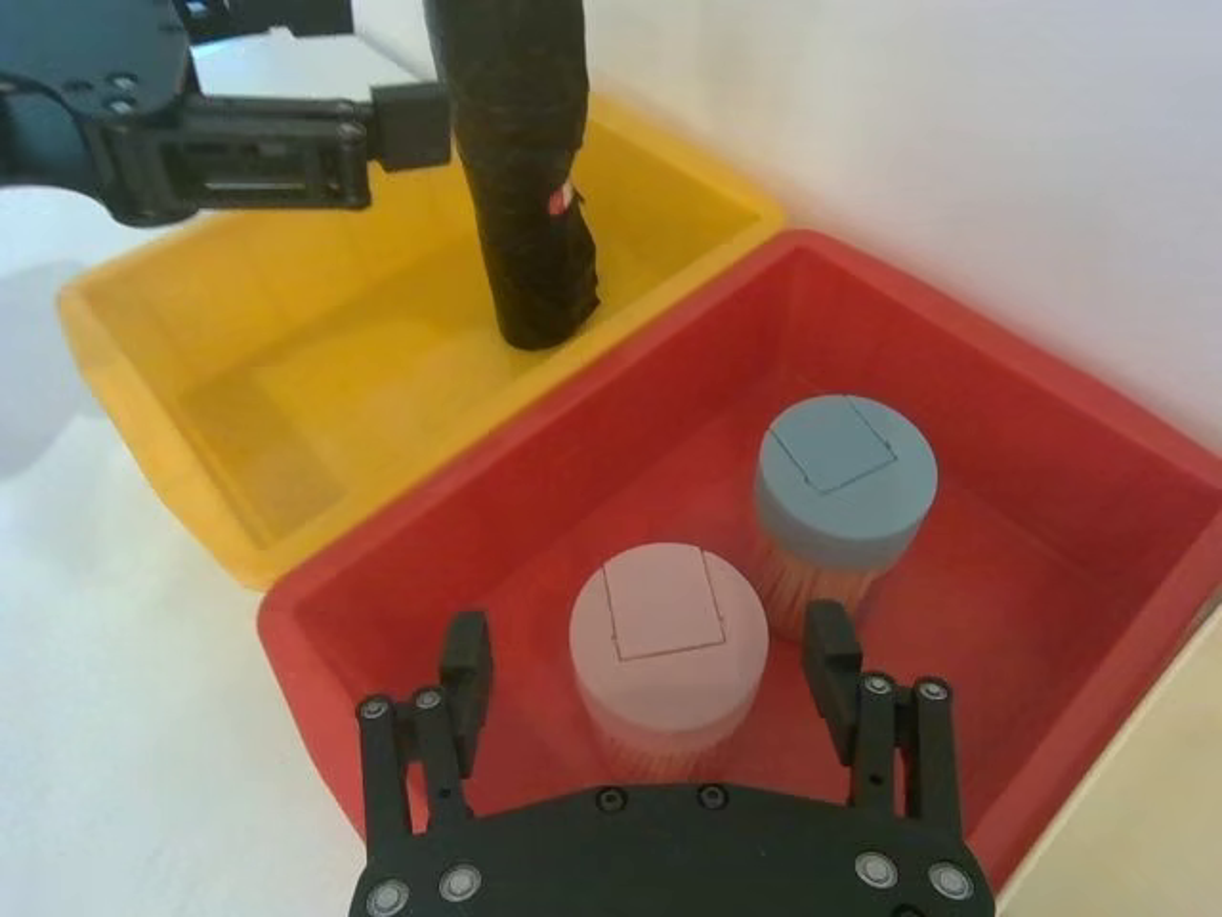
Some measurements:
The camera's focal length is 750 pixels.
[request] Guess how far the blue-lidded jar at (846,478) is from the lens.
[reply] Around 20.7 centimetres.
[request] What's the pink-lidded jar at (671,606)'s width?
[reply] Around 4.9 centimetres.
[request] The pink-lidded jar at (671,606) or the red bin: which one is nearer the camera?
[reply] The pink-lidded jar.
